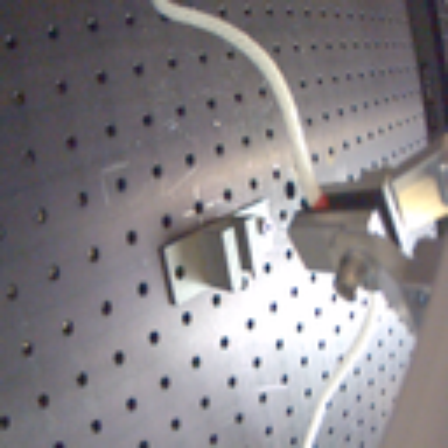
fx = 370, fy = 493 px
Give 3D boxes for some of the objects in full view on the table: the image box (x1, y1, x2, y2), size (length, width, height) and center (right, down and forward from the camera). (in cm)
metal bracket: [161, 200, 273, 304], [8.6, 3.7, 2.9], [0.6, 1.6, 23.5] cm

